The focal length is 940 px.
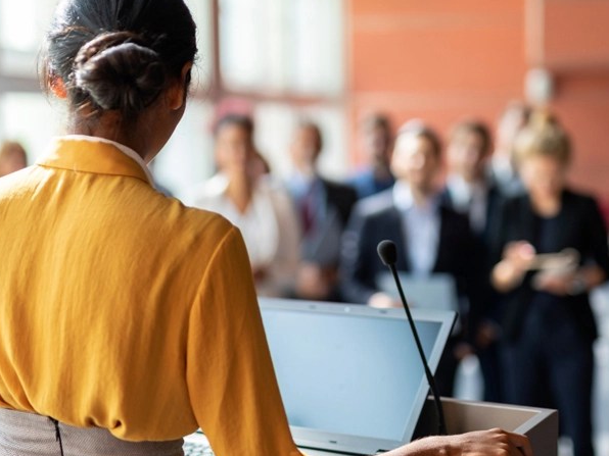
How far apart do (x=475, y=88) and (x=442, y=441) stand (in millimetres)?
7277

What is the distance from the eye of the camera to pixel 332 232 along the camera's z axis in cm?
449

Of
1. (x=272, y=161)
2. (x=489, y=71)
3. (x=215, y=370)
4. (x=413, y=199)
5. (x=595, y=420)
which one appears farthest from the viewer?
(x=489, y=71)

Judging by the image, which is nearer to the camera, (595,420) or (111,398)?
(111,398)

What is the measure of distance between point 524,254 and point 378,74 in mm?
5312

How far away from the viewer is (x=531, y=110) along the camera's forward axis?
17.3ft

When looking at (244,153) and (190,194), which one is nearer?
(244,153)

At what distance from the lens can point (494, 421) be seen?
151 cm

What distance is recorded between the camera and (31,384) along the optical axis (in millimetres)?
1048

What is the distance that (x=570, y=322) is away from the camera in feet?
10.4

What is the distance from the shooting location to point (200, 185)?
4.97 m

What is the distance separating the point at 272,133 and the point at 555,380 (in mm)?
3756

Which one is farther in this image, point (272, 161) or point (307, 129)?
point (272, 161)

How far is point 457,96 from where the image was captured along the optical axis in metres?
8.20

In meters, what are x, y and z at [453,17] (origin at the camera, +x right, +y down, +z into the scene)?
(1.31, -1.85, 8.20)

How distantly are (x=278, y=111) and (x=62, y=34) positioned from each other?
18.6 feet

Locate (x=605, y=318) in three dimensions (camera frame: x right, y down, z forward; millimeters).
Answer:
(1999, 604, 6191)

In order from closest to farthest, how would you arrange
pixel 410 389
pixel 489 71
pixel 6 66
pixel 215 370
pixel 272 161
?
pixel 215 370 → pixel 410 389 → pixel 6 66 → pixel 272 161 → pixel 489 71

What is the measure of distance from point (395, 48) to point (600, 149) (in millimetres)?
1987

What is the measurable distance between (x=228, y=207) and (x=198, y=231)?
110 inches

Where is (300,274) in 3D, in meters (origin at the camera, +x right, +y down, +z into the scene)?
(-0.02, 0.21, 4.11)

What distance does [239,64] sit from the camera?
5.89m

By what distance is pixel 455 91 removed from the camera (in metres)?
8.20
